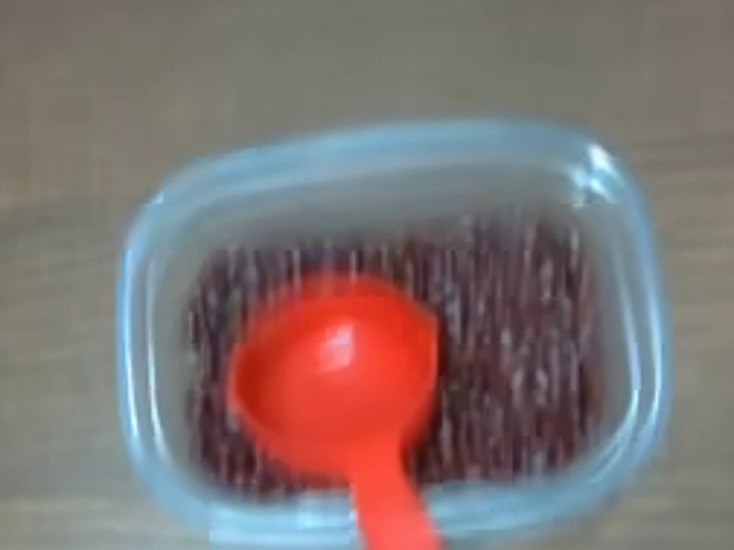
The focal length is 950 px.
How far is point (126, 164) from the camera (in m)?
0.37
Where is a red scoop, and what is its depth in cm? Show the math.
Pixel: (333, 382)
Edges: (252, 433), (421, 431)
Size in the image = sqrt((421 - 252)^2 + (433 - 431)^2) = 169 px
Physical size ≈ 5.1 cm
Distance from the camera = focal length * physical size / size in the image = 950 * 5.1 / 169 = 28.7 cm
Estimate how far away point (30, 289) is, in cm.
37.0
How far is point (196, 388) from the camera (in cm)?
31.1
